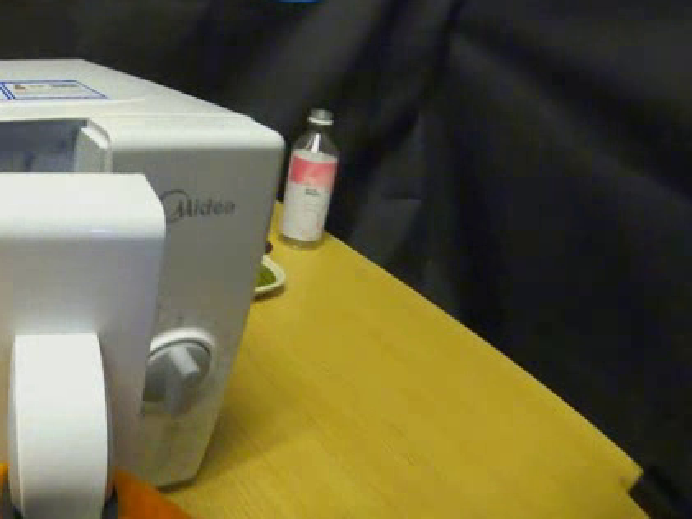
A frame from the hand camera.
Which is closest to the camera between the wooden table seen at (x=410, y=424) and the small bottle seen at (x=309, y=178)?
The wooden table.
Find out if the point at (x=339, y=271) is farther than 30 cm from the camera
Yes.
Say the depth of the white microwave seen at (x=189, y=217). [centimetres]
18.3 cm.
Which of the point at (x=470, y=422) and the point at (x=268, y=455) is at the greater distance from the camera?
The point at (x=470, y=422).
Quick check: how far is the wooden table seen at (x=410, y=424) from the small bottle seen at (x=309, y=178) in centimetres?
33.6 cm.
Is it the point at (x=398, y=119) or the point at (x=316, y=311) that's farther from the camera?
The point at (x=398, y=119).
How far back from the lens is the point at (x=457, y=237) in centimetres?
97.3 cm.
